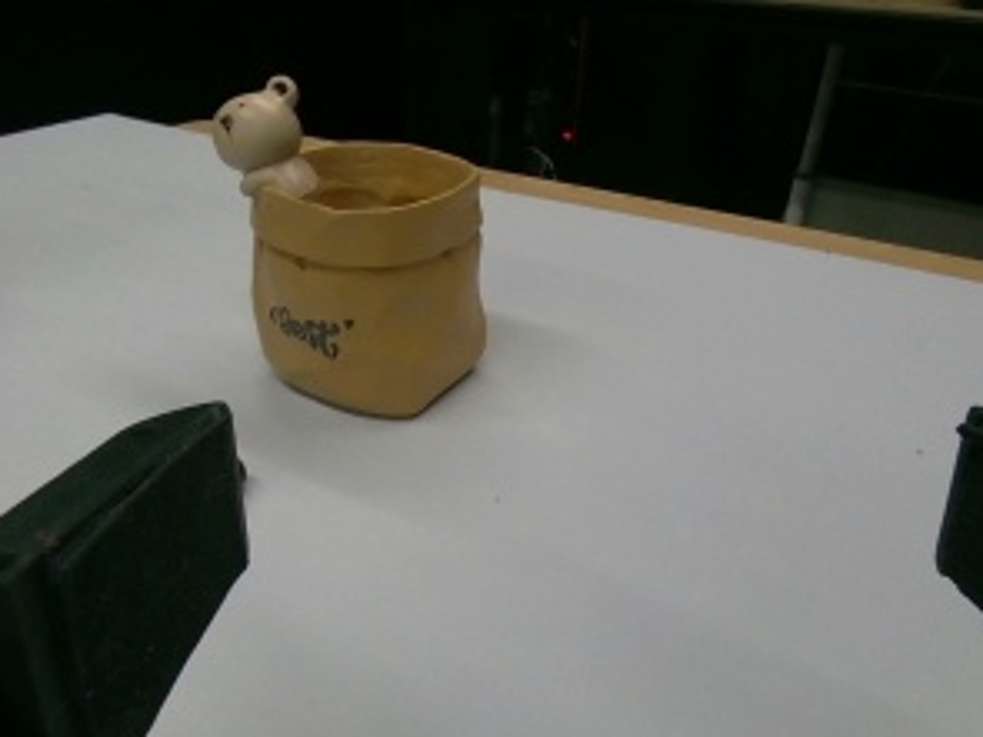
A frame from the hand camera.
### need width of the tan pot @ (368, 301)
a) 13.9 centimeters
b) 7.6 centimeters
b

